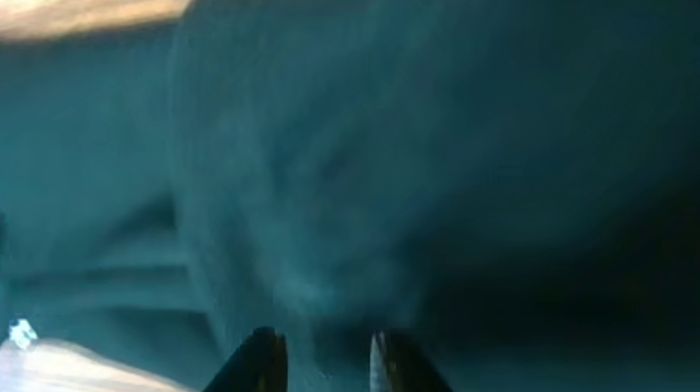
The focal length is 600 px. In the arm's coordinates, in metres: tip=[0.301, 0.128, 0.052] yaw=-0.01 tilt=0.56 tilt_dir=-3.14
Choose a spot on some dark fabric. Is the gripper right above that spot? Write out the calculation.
Dark fabric: at (525, 156)
Where the gripper would land: (452, 209)
Offset right in the picture ≈ 0.014 m
Offset up in the picture ≈ 0.017 m
Picture right, in the arm's axes = (cos(yaw), sin(yaw)) = (cos(-0.01), sin(-0.01)) = (1.000, -0.010)
Picture up, in the arm's axes = (-sin(yaw), cos(yaw)) = (0.010, 1.000)
Move = offset right × picture right + offset up × picture up = 0.014 × (1.000, -0.010) + 0.017 × (0.010, 1.000) = (0.014, 0.017) m
New position = tip + move = (0.301, 0.128) + (0.014, 0.017) = (0.315, 0.145) m
Length of the move = √(0.014² + 0.017²) = 0.022 m
Lined up (within 0.02 m)? 0.022 ≥ 0.02, so no
